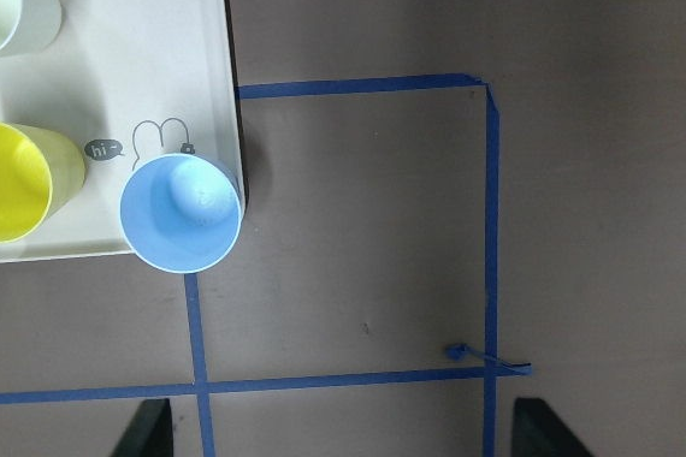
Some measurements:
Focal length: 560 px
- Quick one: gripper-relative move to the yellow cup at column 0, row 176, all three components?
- 23.1 cm to the left, 5.4 cm up, 24.4 cm forward
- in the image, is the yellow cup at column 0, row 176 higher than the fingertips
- yes
